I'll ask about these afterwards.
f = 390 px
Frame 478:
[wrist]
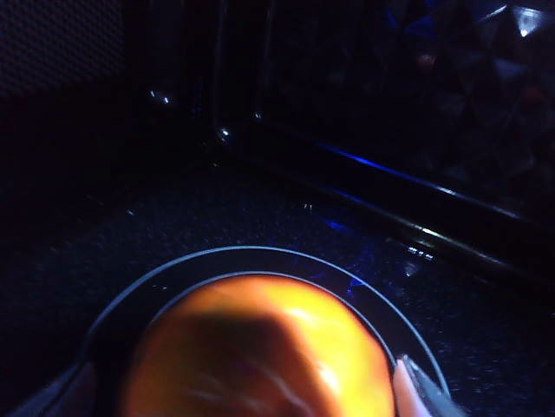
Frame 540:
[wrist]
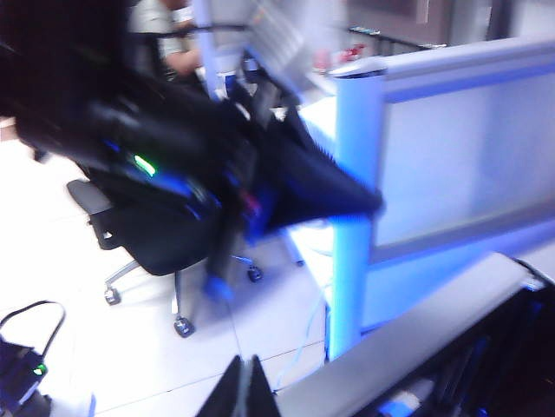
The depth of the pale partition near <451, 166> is 580 millimetres.
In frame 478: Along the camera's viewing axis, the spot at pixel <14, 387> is 148 millimetres out.
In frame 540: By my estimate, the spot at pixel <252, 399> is 82 millimetres from the camera.
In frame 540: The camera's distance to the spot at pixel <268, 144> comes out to 217 millimetres.
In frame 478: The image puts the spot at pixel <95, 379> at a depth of 88 millimetres.
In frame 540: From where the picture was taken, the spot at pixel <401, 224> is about 618 millimetres away.
